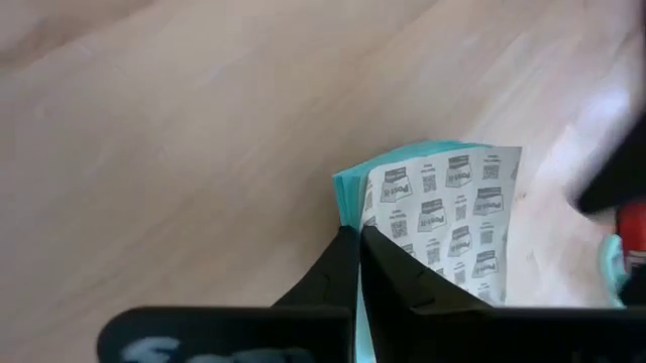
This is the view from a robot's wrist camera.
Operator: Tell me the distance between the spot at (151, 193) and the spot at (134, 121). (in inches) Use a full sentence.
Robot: The real-world distance between the spot at (151, 193) and the spot at (134, 121) is approximately 0.8 inches.
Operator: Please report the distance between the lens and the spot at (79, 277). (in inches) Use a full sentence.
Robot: The camera depth at the spot at (79, 277) is 3.3 inches.
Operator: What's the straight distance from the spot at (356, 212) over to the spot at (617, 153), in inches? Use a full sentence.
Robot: A string stretched from the spot at (356, 212) to the spot at (617, 153) would measure 3.0 inches.
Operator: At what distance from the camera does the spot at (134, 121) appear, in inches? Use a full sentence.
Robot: In camera coordinates, the spot at (134, 121) has a depth of 3.4 inches.
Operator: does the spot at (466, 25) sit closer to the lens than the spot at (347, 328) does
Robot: nope
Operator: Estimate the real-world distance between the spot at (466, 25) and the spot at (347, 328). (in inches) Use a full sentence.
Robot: In the real scene, the spot at (466, 25) and the spot at (347, 328) are separated by 7.0 inches, point to point.
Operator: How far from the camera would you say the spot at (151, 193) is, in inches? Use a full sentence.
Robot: In camera coordinates, the spot at (151, 193) has a depth of 3.6 inches.
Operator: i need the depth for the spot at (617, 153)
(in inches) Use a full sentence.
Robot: The spot at (617, 153) has a depth from the camera of 3.6 inches.
